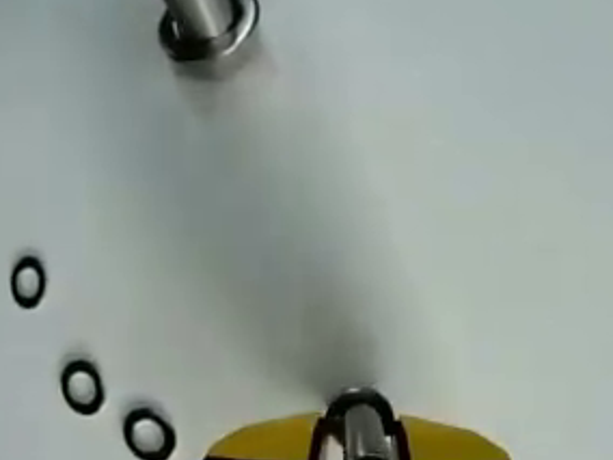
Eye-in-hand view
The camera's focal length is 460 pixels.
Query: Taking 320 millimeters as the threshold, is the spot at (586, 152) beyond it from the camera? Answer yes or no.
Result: no
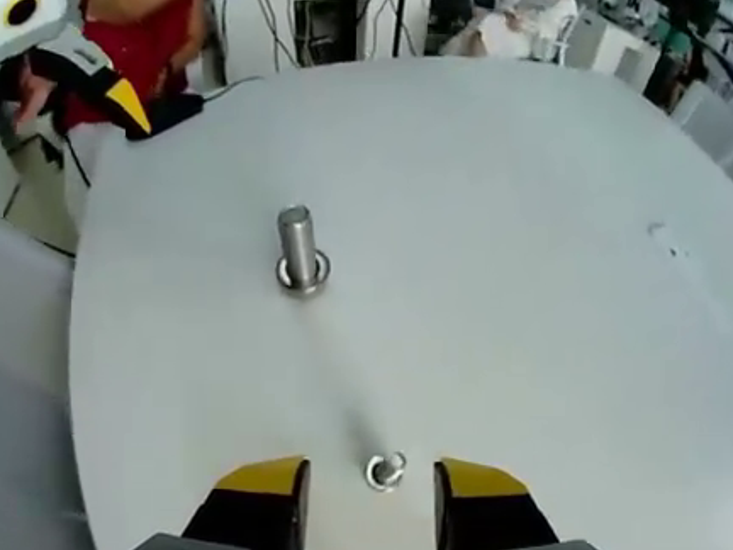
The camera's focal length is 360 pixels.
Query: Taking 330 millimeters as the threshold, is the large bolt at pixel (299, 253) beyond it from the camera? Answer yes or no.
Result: no
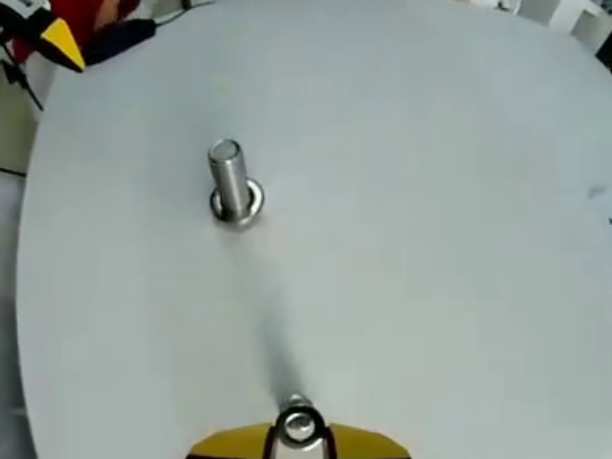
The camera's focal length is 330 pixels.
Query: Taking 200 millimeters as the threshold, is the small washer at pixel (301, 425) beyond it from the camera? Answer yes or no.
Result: no
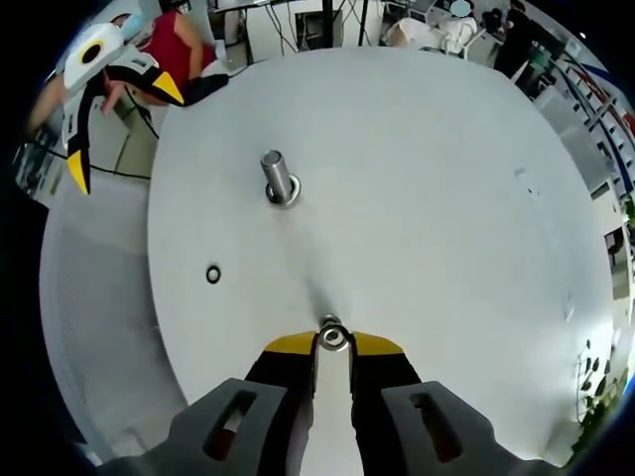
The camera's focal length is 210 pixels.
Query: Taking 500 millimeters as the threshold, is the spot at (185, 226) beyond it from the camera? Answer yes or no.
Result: no
